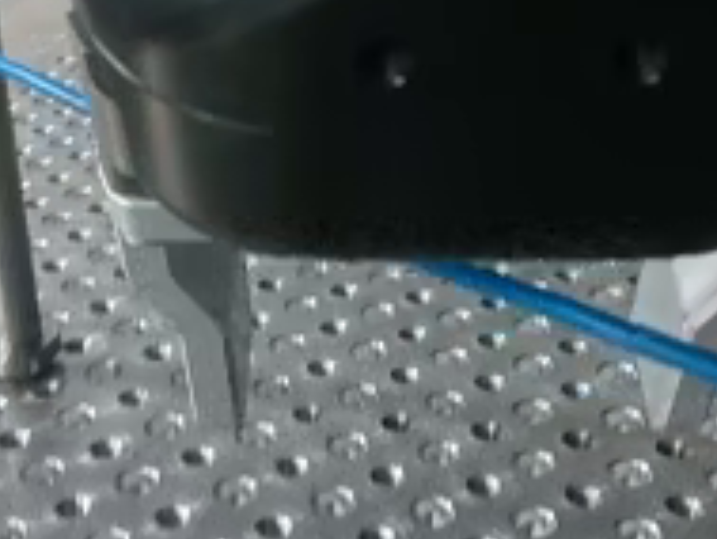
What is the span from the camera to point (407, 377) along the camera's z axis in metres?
0.274

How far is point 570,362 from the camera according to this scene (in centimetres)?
27.8

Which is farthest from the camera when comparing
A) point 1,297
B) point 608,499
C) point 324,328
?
point 324,328

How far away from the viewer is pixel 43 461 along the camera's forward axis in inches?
9.37

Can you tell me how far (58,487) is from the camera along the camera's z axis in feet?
0.754

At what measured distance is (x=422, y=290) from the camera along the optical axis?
1.015 ft

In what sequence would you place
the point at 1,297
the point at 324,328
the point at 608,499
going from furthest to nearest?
1. the point at 324,328
2. the point at 1,297
3. the point at 608,499

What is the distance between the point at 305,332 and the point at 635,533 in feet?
0.326

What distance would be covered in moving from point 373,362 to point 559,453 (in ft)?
0.174

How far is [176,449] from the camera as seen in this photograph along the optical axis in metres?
0.242

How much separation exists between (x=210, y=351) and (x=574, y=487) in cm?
10.3

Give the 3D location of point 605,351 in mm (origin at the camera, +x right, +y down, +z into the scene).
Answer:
(61, 20, 284)

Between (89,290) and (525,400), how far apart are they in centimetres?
12.0

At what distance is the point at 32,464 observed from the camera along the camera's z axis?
0.777 ft

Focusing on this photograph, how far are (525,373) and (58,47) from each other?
0.304 meters

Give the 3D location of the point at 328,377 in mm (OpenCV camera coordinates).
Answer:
(-7, 25, 270)

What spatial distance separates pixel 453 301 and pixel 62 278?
4.13 inches

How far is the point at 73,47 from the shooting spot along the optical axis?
0.498m

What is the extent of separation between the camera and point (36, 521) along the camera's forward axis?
220 mm

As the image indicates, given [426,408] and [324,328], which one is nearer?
[426,408]

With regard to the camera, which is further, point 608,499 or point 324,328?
point 324,328

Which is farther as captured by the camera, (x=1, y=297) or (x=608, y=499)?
(x=1, y=297)

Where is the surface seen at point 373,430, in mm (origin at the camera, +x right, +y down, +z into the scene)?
(3, 35, 250)
